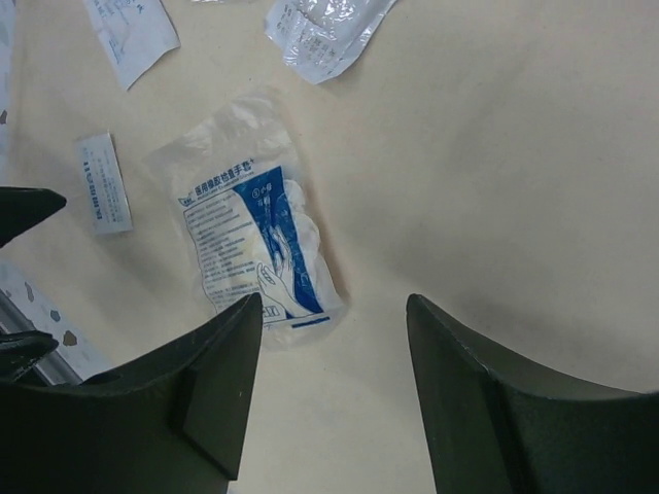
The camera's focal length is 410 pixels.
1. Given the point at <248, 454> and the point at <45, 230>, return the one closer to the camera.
The point at <248, 454>.
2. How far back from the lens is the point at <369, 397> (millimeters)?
Around 214 mm.
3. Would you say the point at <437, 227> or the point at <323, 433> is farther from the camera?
The point at <323, 433>.
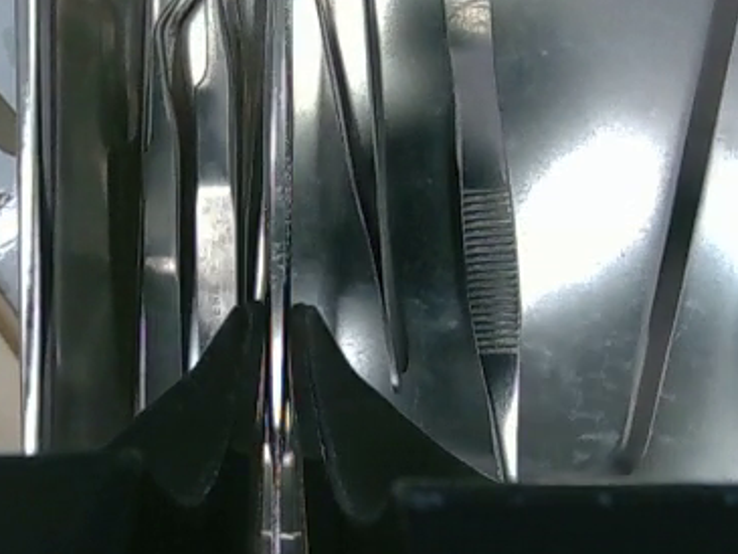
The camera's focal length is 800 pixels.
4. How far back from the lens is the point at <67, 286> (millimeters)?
Around 147 mm.
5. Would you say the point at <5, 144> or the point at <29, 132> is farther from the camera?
The point at <5, 144>.
